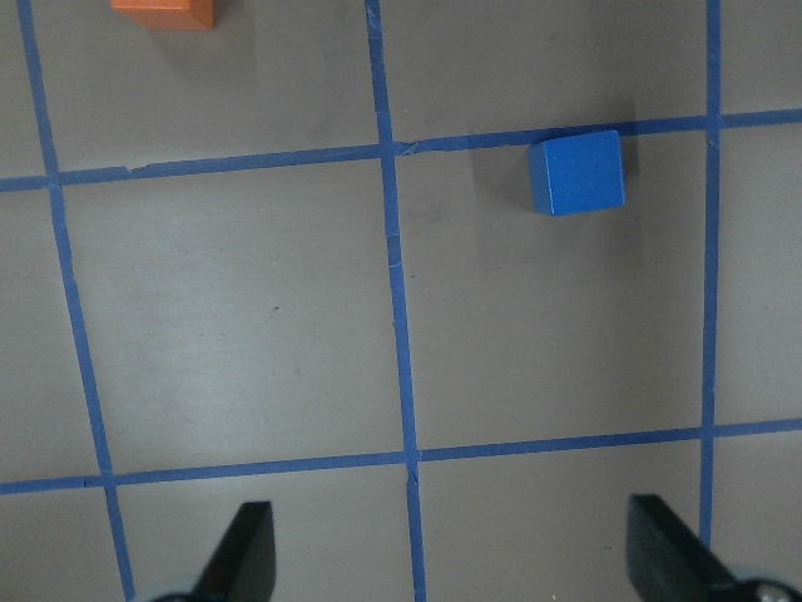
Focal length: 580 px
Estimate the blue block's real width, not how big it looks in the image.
about 60 millimeters
